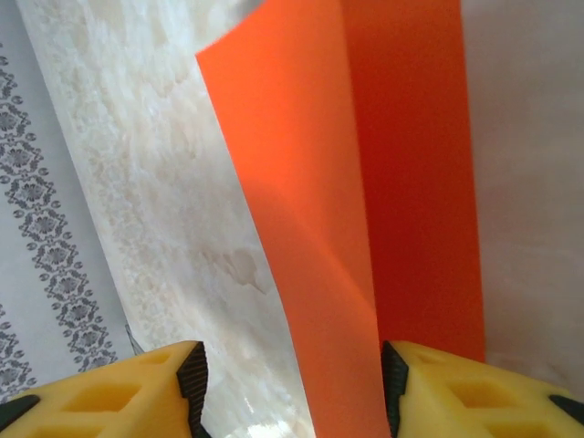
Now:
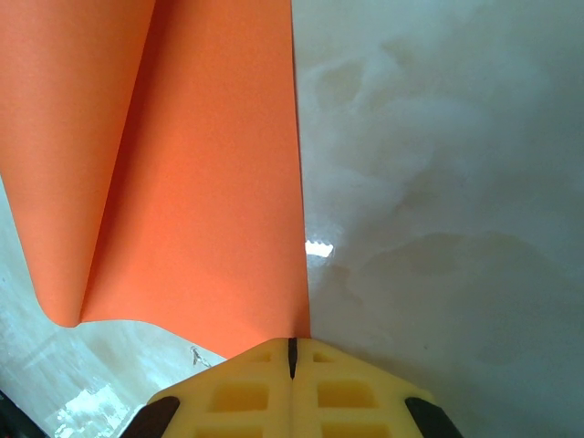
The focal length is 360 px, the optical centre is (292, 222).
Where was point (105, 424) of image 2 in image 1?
out of view
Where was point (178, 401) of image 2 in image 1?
on the gripper
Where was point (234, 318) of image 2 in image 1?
out of view
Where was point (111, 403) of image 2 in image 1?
out of view
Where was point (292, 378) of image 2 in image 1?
on the gripper
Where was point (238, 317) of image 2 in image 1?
out of view
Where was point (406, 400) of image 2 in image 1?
on the gripper
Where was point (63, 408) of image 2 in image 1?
out of view
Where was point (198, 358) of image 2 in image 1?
out of view
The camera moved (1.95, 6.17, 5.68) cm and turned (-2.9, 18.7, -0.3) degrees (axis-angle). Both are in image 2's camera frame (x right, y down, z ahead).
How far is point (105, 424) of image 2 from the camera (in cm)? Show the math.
Same point in image 1: out of view, so can't triangulate
Depth: about 21.3 cm
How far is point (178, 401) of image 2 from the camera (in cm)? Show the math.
Same point in image 1: it moves with the camera, so can't triangulate
Depth: about 6.3 cm
